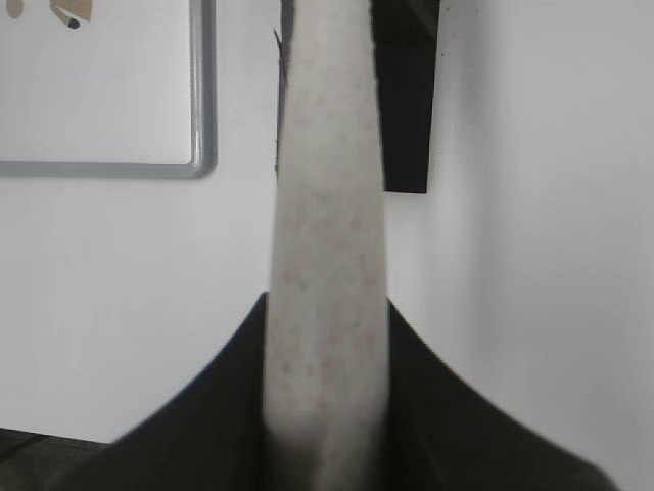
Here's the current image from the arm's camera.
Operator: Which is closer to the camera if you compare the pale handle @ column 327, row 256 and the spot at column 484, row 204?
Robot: The pale handle @ column 327, row 256.
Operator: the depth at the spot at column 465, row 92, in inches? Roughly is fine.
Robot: I'd estimate 10 inches.
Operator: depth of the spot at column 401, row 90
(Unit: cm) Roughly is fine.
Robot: That's 25 centimetres.
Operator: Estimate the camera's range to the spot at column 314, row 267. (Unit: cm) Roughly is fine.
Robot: 8 centimetres, roughly.
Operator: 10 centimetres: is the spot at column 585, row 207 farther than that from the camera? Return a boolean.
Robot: true
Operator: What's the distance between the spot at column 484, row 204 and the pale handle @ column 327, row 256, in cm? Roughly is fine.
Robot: approx 20 centimetres
